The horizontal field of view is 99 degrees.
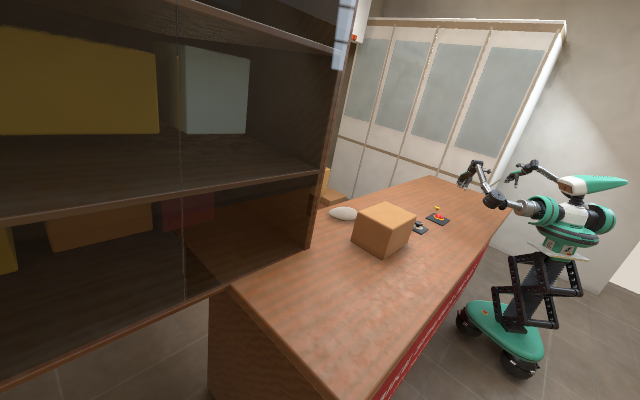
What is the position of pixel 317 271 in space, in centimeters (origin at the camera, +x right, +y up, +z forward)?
(-1.1, -30.1, 114.3)

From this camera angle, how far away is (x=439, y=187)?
8.583ft

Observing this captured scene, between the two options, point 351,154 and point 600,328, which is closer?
point 600,328

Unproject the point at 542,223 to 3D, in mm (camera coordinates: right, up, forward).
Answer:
(1372, -145, 1677)

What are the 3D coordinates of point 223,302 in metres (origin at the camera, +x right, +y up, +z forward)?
(-0.416, -0.442, 1.174)

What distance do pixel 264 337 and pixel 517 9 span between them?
4.29m

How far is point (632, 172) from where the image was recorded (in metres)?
2.81

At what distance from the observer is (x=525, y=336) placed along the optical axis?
1.99m

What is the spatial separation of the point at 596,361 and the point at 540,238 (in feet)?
5.06

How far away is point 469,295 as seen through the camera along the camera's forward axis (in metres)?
2.73

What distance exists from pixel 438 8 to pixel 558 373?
4.26 m

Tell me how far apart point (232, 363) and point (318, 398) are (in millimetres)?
573

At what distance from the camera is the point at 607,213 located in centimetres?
168.8

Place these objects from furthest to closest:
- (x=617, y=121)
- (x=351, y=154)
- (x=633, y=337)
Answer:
(x=351, y=154) → (x=617, y=121) → (x=633, y=337)

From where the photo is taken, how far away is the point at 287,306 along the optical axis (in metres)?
0.94

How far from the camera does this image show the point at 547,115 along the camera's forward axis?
316.7cm

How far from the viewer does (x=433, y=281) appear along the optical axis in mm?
1227

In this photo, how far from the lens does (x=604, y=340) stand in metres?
2.48

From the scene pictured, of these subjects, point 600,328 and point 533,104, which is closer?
point 600,328

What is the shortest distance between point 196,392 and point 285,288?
1.04 metres

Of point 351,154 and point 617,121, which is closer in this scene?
point 617,121

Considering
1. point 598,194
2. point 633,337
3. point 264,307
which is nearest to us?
point 264,307

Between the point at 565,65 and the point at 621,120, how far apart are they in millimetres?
797
